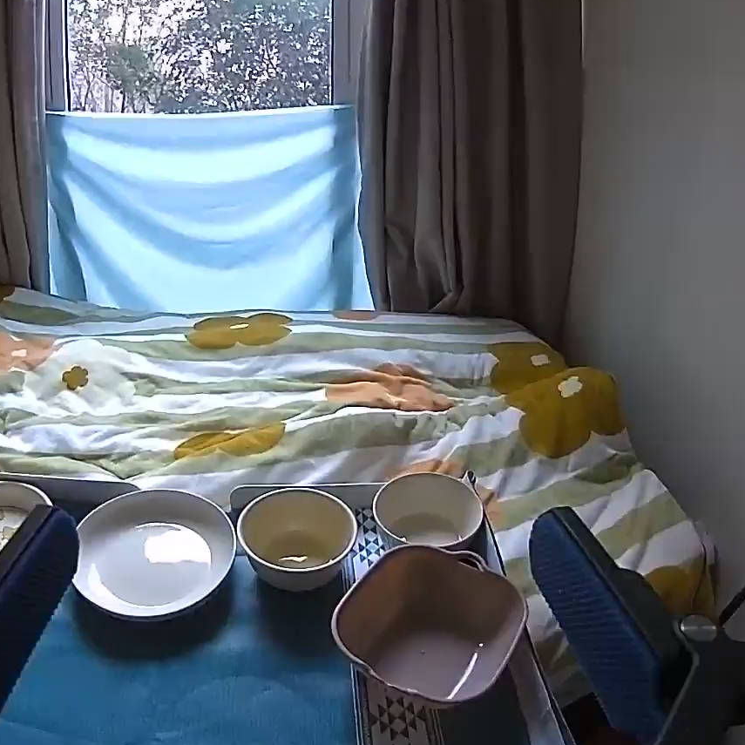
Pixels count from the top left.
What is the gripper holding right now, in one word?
Nothing
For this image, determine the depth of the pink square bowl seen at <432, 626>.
448 millimeters
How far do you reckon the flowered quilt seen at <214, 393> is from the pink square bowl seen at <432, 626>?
806 millimeters
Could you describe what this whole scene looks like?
Several bowls and a white plate sit on a blue and patterned surface in front of a bed with a striped, flowery cover. Behind the bed is a window with a light blue cloth over its lower part and brownish-grey curtains on either side. Two dark blue gripper fingers reach in from the left and right edges.
